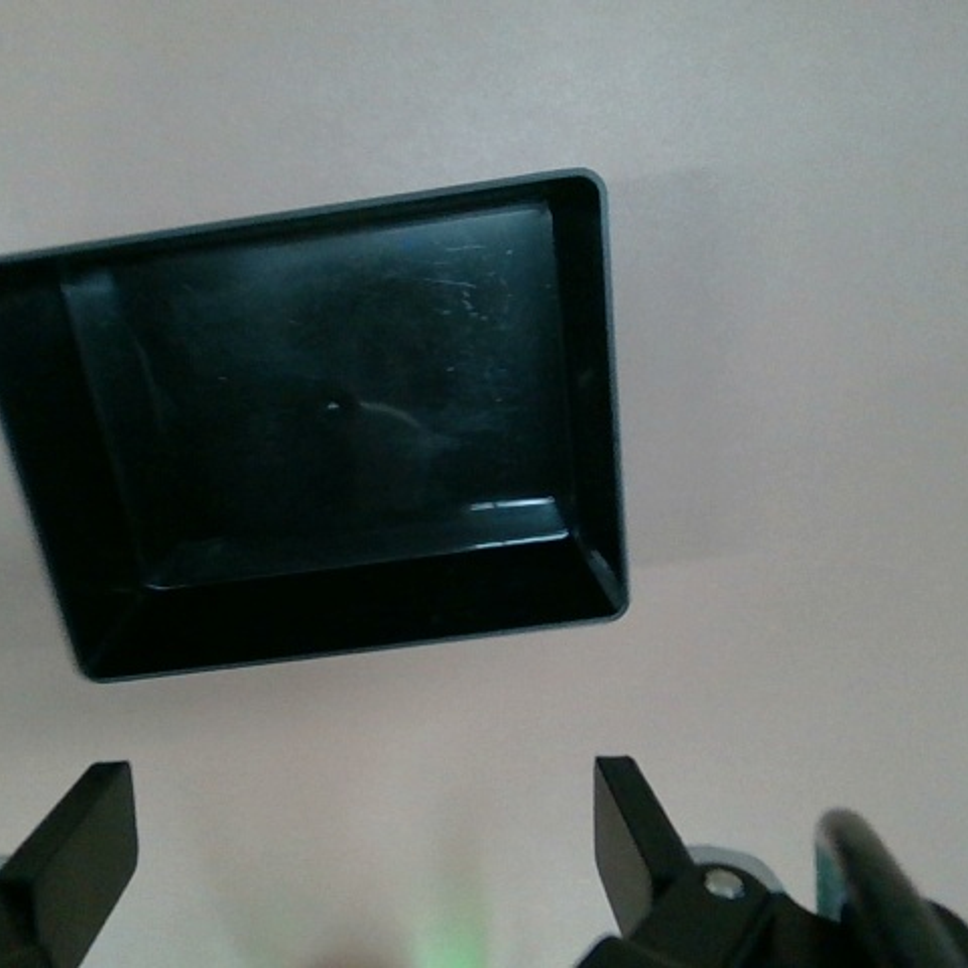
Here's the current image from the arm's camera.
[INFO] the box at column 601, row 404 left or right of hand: right
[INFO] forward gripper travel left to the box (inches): 10.6
